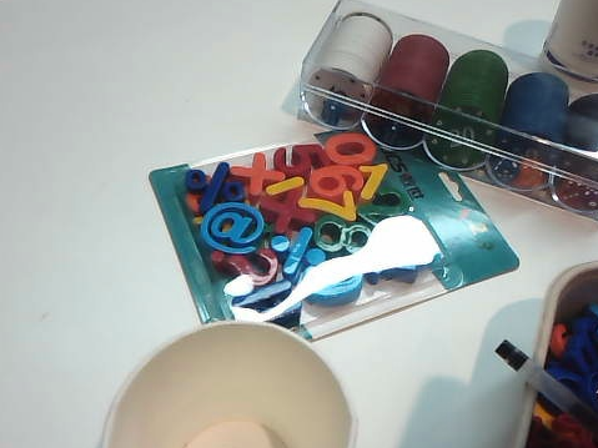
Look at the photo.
<question>How far is the spot at pixel (313, 109) from the paper cup at (139, 383) in inches?</question>
<answer>9.0 inches</answer>
<question>Find the distance between the spot at pixel (91, 174) and the camera. I need it in inches.</question>
<answer>12.9 inches</answer>
<question>What's the camera's distance to the spot at pixel (249, 372) in inches?</question>
<answer>8.2 inches</answer>
<question>Who's closer to the camera, the spot at pixel (313, 109) or the paper cup at (139, 383)?</question>
<answer>the paper cup at (139, 383)</answer>
<question>Depth-wise, which is further back, the spot at pixel (130, 243) or the spot at pixel (385, 437)?</question>
<answer>the spot at pixel (130, 243)</answer>
<question>Need depth of the spot at pixel (94, 360) from the camera. I need it in inches.</question>
<answer>10.4 inches</answer>
<question>Can you measure the spot at pixel (249, 372) to the spot at pixel (130, 243) in inches?</question>
<answer>5.0 inches</answer>
